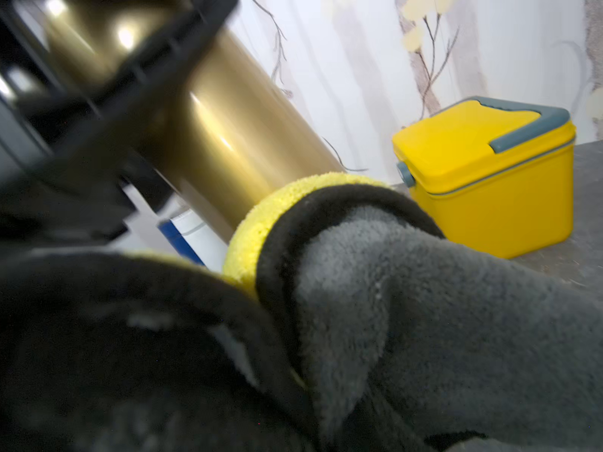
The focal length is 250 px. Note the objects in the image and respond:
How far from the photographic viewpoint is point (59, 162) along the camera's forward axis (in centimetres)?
7.4

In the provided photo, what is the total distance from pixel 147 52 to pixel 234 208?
0.060m

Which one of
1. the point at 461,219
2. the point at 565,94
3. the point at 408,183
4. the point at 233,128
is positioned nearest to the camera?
the point at 233,128

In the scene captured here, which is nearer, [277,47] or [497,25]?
[497,25]

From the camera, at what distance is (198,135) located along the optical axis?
0.107m

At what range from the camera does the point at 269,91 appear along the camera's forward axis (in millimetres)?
116

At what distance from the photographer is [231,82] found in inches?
4.26

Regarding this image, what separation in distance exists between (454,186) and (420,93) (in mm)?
349

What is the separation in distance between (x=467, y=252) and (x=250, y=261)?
6.4 centimetres

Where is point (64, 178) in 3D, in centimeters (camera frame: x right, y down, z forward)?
(-6.9, -1.3, 7.8)

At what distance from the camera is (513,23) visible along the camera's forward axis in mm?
399

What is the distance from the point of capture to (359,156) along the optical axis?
26.54 inches

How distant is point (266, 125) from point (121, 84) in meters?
0.050

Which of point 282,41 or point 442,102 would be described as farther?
point 282,41

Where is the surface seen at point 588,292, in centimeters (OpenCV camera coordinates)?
(29.4, 6.3, 24.6)

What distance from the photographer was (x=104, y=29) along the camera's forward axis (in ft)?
0.313

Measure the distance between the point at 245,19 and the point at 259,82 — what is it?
667 millimetres

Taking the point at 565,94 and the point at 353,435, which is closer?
the point at 353,435

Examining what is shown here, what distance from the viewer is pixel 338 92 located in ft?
2.017

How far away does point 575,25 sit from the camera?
364 millimetres

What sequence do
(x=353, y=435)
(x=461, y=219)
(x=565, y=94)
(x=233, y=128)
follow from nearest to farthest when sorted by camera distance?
(x=353, y=435), (x=233, y=128), (x=461, y=219), (x=565, y=94)

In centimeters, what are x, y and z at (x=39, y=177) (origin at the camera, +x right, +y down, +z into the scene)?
(-7.2, -1.2, 7.3)

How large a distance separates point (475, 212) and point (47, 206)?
13.54 inches
